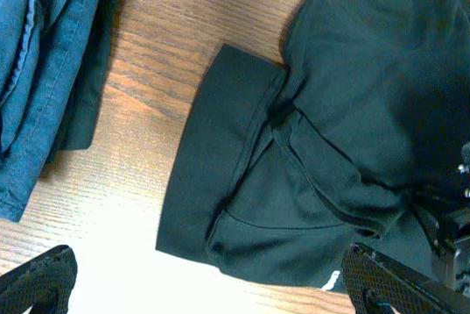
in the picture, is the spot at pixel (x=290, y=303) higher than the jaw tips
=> no
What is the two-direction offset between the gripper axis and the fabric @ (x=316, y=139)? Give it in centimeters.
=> right 10.8 centimeters, down 3.9 centimeters
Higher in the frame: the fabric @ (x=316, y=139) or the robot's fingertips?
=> the fabric @ (x=316, y=139)
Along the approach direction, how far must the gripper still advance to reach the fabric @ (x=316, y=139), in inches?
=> 7.8 inches
